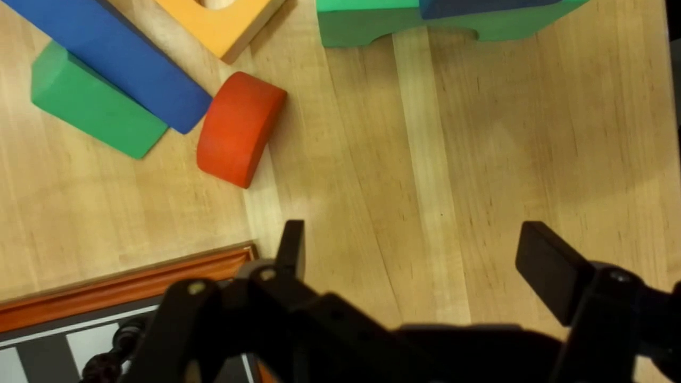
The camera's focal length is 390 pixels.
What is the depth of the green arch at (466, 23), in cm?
24.9
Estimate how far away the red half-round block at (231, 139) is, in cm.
27.4
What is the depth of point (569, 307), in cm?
12.7
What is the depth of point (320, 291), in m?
0.31
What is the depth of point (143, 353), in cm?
8.3
